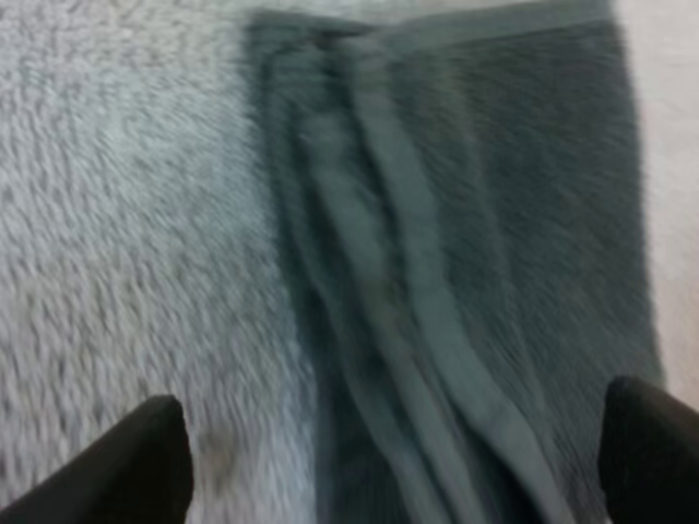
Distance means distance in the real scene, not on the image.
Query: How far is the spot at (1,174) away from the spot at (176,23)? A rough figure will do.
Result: 2 in
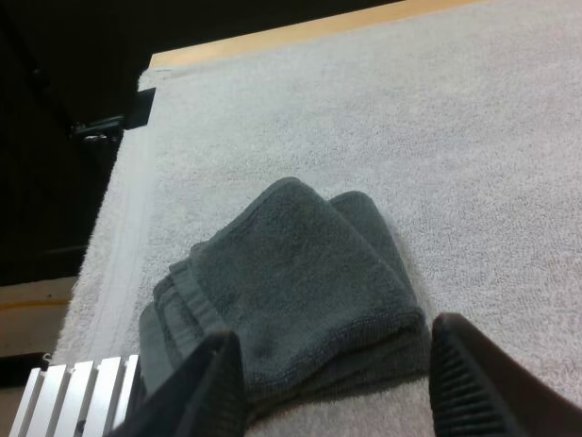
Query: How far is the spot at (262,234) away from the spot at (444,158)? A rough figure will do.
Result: 6 in
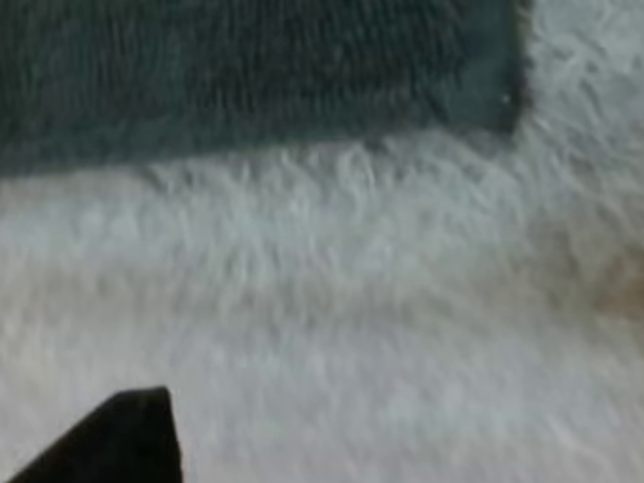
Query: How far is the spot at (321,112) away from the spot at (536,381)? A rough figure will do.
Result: 2 in
